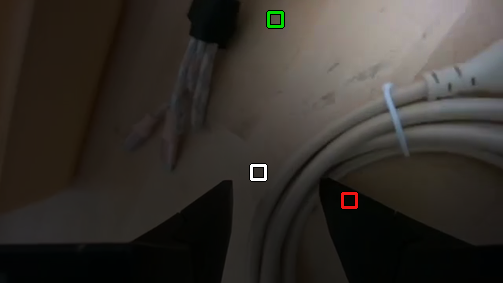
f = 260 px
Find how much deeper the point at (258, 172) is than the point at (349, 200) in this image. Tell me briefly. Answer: by 2.4 cm
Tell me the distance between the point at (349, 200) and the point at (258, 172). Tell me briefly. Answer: Somewhere around 3.9 cm.
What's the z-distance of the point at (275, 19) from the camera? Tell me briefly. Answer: About 9.4 cm.
